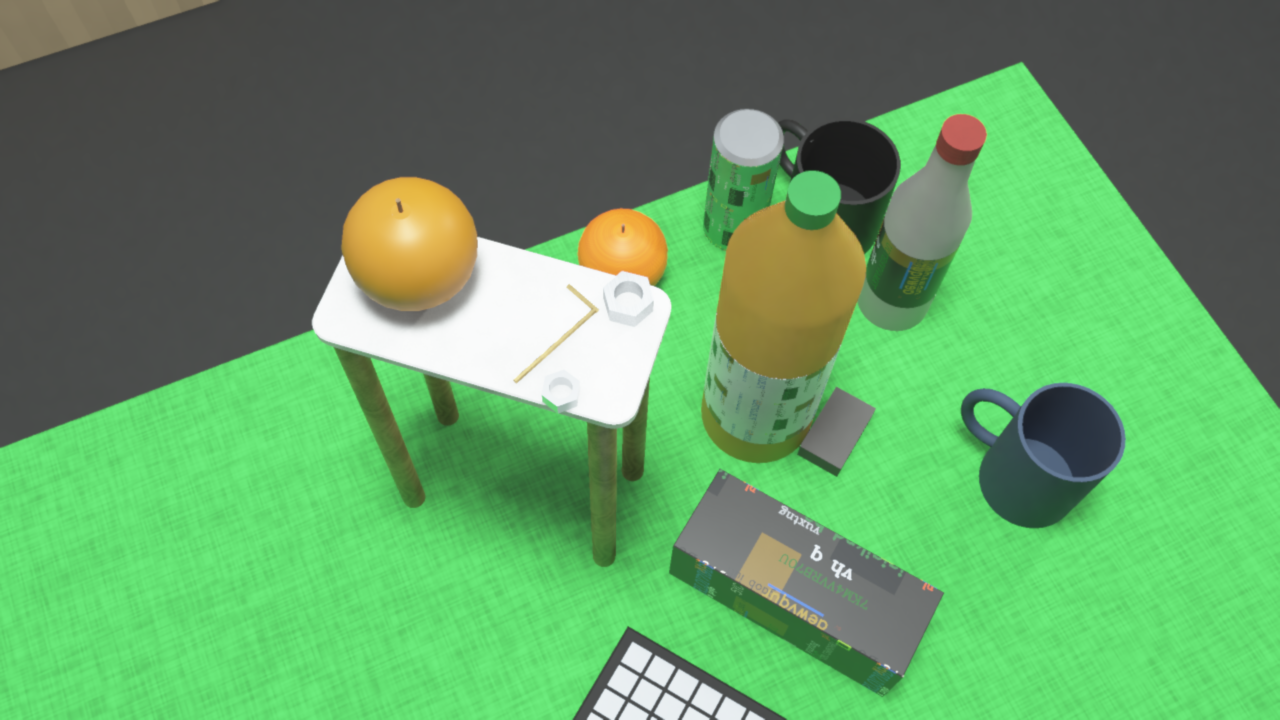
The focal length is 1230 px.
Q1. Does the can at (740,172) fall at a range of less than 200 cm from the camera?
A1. yes

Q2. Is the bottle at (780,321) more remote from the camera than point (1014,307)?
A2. no

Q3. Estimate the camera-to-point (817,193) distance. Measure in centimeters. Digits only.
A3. 69.9

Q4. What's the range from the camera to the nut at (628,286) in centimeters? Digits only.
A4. 69.7

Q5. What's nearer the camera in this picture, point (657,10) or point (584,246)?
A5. point (584,246)

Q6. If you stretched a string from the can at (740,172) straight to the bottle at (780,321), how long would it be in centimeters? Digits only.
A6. 21.8

